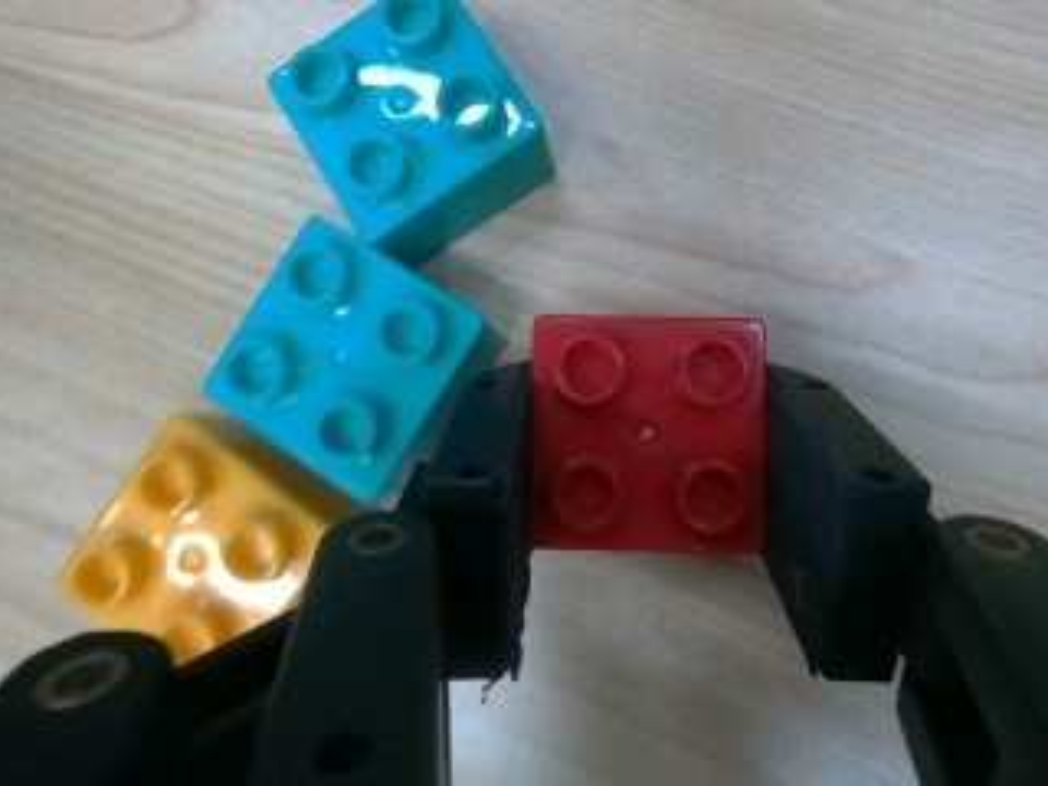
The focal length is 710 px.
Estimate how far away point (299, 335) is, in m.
0.104
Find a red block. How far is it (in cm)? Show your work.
Position in the image: (646, 404)
Edges: (648, 319), (648, 548)
Apparent span = 548 - 319 = 229 px
True span ~ 2.9 cm
Distance = focal length * true span / apparent span = 710 * 2.9 / 229 = 9.0 cm
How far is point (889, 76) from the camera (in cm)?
11.9
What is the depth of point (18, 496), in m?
0.126
